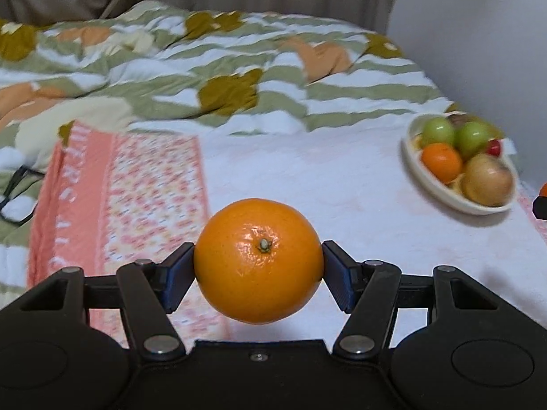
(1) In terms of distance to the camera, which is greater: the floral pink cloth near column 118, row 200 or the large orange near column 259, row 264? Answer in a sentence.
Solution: I think the floral pink cloth.
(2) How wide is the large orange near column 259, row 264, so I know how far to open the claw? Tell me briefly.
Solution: Best guess: 54 millimeters.
